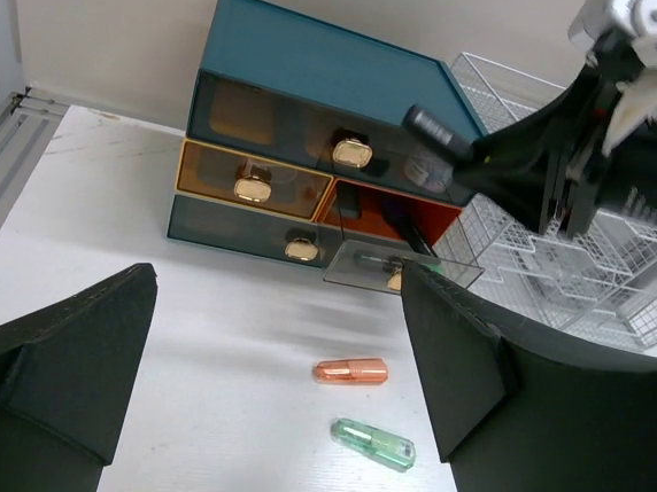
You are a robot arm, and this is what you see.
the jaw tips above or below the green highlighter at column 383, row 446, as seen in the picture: above
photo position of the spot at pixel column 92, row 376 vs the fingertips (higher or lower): lower
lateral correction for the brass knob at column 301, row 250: 1.7 cm to the right
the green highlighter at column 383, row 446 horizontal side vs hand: right
